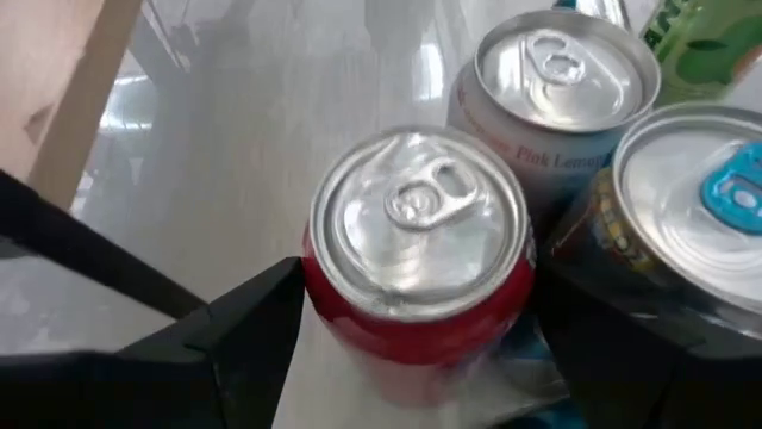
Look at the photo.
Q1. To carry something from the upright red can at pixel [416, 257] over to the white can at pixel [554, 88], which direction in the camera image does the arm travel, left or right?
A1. right

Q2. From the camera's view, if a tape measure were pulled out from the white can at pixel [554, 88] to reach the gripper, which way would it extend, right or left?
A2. left

